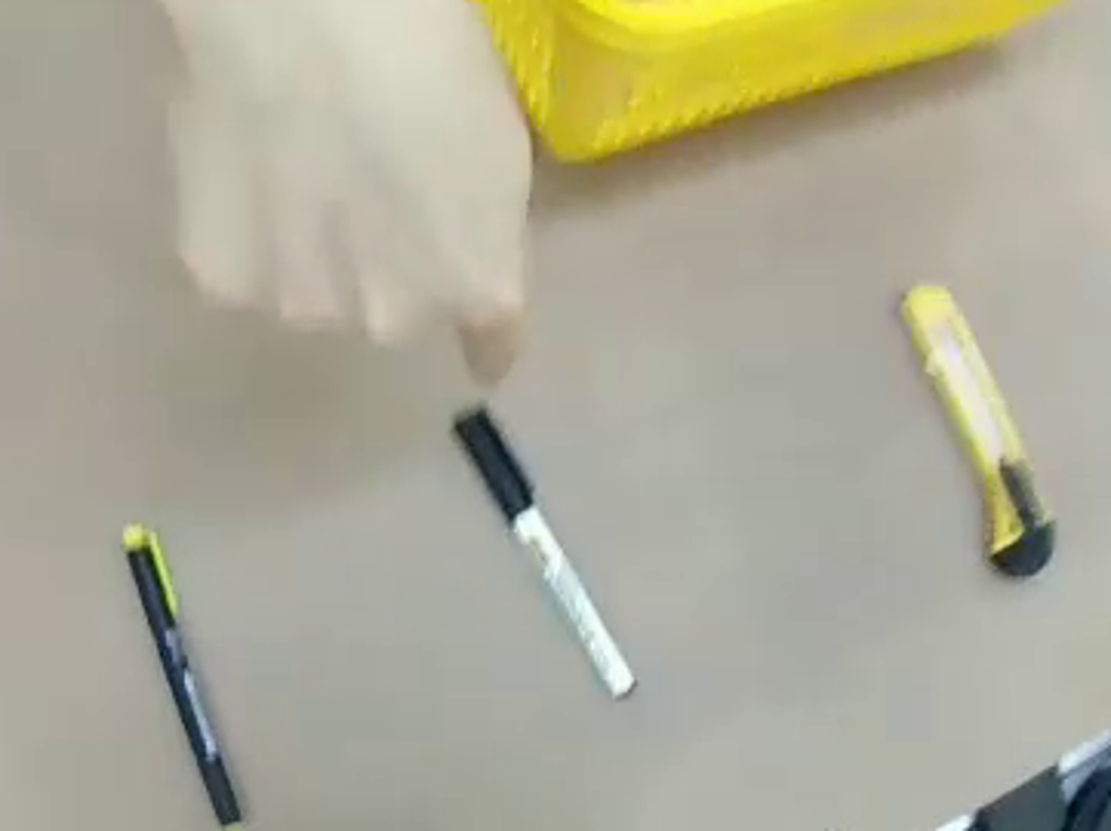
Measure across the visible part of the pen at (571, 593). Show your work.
Actual span ≈ 13.4 cm
Opposite edges: (467, 415), (628, 691)
Apparent span = √((628 − 467)² + (691 − 415)²) = 320 px
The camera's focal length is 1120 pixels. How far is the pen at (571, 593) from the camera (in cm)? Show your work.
Distance = focal length × actual span / apparent span = 1120 × 13.4 / 320 = 46.9 cm
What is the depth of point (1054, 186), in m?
0.499
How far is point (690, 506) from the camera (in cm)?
47.4
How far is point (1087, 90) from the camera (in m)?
0.506
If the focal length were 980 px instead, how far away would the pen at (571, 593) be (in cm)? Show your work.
Distance = focal length × actual span / apparent span = 980 × 13.4 / 320 = 41.0 cm
